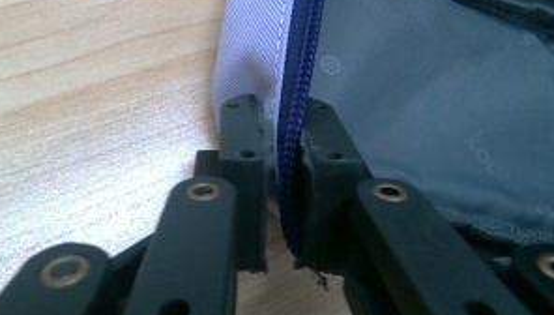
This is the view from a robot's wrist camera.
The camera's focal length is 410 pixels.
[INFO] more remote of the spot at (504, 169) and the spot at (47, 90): The spot at (504, 169)
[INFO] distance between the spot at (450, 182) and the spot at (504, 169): 0.027 m
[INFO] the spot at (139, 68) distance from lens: 0.114 m
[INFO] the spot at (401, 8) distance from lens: 0.144 m
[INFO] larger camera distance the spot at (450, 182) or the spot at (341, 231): The spot at (450, 182)
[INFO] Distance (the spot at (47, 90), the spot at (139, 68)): 0.025 m
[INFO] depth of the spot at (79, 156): 0.100 m
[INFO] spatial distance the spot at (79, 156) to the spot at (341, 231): 0.068 m
